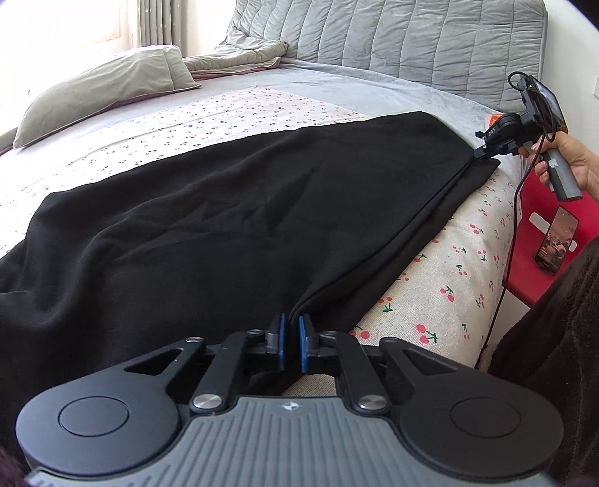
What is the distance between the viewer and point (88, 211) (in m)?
0.215

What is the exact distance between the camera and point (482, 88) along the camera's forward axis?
665 millimetres

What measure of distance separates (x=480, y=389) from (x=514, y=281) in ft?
1.748

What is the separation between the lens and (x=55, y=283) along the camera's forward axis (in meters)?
0.158

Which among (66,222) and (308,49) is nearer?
(66,222)

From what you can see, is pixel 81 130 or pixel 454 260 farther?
pixel 81 130

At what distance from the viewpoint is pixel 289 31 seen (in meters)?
1.073

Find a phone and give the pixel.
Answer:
[556,242]

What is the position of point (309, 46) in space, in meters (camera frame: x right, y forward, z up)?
(0.079, 1.049, 0.993)

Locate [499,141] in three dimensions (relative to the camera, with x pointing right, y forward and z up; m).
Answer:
(0.312, 0.307, 0.172)

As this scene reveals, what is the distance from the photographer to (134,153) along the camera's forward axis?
35.0 centimetres

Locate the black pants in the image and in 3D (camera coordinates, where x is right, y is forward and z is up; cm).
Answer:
[232, 210], at (-4.9, 22.2, 3.7)

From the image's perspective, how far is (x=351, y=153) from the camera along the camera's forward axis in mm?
330

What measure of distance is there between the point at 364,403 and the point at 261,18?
175.6 cm

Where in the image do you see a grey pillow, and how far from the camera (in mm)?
(112, 86), 613 mm

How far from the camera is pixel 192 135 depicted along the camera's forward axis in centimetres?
40.4

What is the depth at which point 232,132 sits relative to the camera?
0.412 metres

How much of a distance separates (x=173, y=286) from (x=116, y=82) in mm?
863

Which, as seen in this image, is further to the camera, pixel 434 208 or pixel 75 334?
pixel 434 208

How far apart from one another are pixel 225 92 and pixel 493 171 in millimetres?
718

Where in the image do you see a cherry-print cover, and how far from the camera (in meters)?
[449, 262], 0.203 meters
